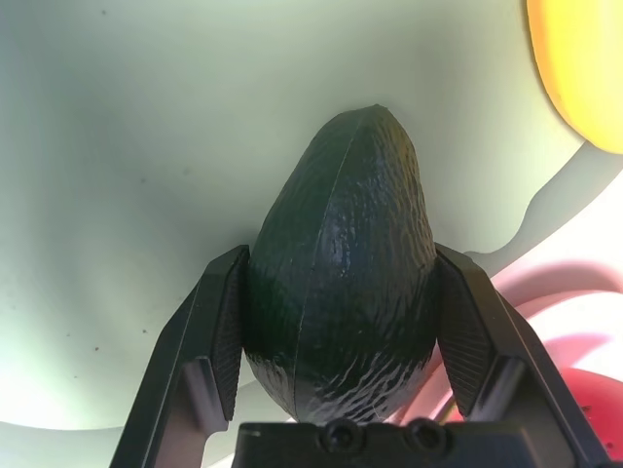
Does the camera see the surface at (x=288, y=281) from a shorter distance than the surface at (x=32, y=336)?
[a] Yes [b] No
Answer:
a
Which is nearest the camera out of the surface at (x=348, y=238) and the surface at (x=446, y=150)?
[a] the surface at (x=348, y=238) [b] the surface at (x=446, y=150)
Answer:
a
What is the direct line distance between the surface at (x=446, y=150) and the surface at (x=32, y=336)?
[a] 25.5 centimetres [b] 15.5 centimetres [c] 42.0 centimetres [d] 9.4 centimetres
Answer:
b
